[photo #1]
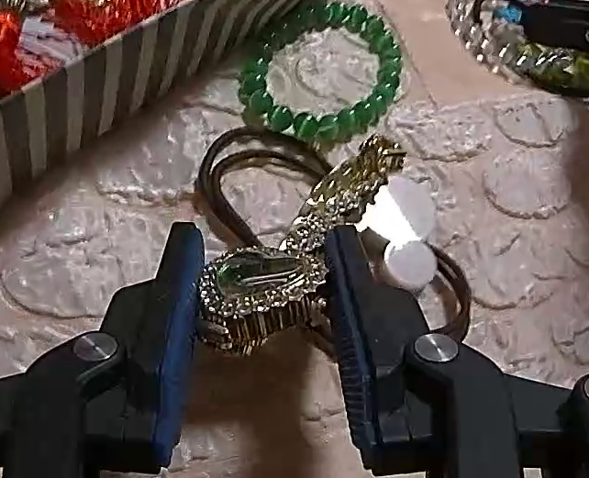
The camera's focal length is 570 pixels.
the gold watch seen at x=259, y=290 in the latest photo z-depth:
0.119 m
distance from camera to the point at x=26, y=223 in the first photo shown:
0.127 m
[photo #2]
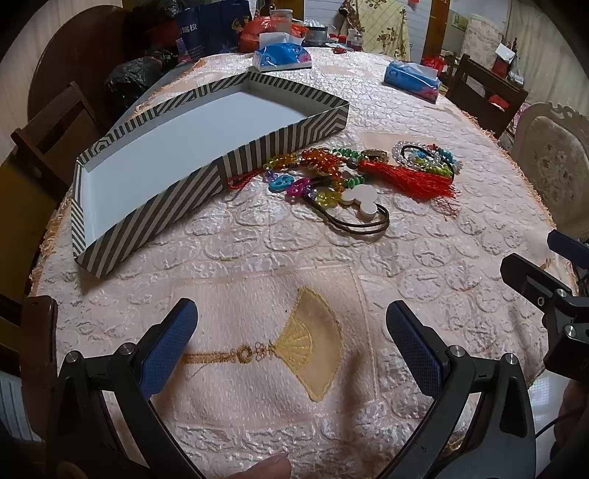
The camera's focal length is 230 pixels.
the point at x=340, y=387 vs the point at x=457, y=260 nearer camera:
the point at x=340, y=387
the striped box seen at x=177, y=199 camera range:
0.165 m
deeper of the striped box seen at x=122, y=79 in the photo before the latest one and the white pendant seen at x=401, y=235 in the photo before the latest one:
the white pendant
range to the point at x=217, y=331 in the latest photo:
0.134 m
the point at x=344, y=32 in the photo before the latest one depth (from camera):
0.193 m
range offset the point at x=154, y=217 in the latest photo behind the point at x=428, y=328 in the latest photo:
0.079 m
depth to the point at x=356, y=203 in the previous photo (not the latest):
0.150 m
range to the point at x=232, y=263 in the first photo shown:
0.123 m
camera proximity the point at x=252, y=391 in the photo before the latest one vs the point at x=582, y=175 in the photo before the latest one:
the point at x=252, y=391 in the photo before the latest one
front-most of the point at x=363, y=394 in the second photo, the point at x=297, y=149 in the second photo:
the point at x=363, y=394 in the second photo
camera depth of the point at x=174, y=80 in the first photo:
0.154 m
